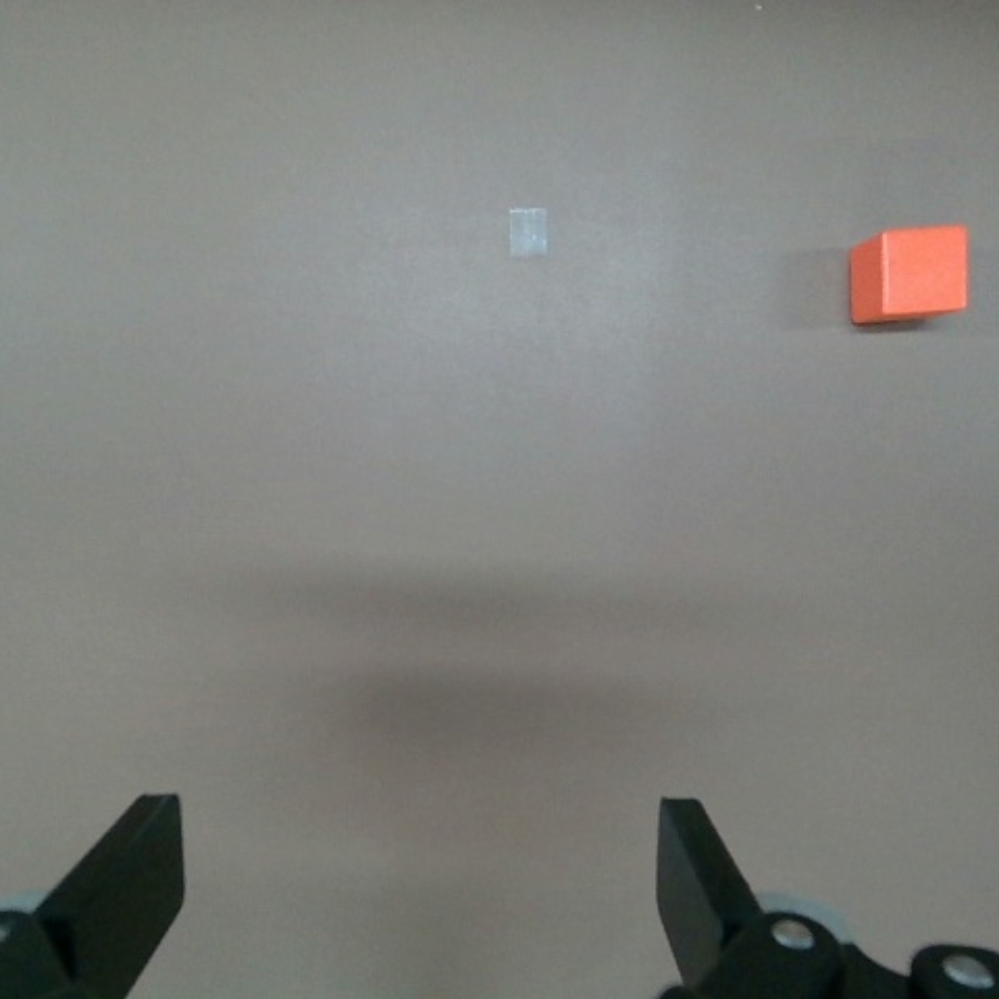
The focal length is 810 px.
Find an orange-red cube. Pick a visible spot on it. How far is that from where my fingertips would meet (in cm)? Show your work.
Where the fingertips would meet: at (424, 813), depth ≈ 16.4 cm
Orange-red cube: at (910, 271), depth ≈ 47.7 cm
Forward = object depth - fingertip depth = 47.7 - 16.4 = 31.3 cm
Right of the fingertips ≈ 27.0 cm
Down from the fingertips ≈ -20.3 cm
Total distance = √(forward² + right² + down²) = √(31.3² + 27.0² + (-20.3)²) = 46.1 cm
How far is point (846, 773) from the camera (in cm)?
56.0
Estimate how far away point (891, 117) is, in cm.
50.9
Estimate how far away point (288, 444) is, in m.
0.55
